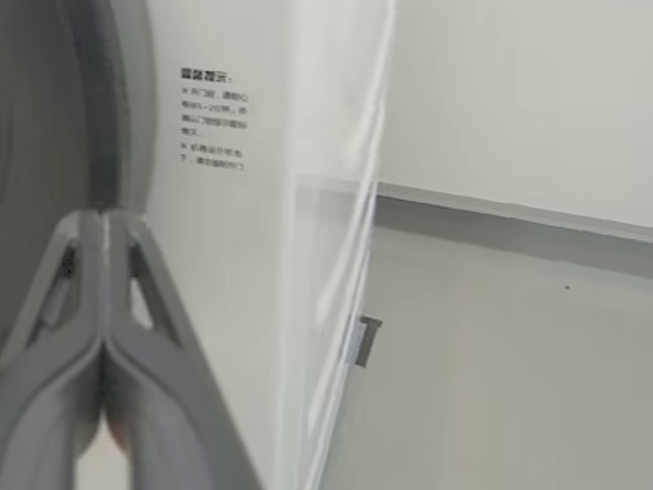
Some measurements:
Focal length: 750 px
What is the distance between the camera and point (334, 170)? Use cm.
Its depth is about 44.0 cm.
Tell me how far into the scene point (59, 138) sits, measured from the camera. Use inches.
It's 12.0 in away.
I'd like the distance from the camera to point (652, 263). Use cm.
About 113.2 cm from the camera.
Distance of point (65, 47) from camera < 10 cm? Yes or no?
no
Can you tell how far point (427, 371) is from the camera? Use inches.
Looks like 35.4 in.
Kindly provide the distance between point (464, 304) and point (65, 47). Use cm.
Estimated: 79.1 cm.
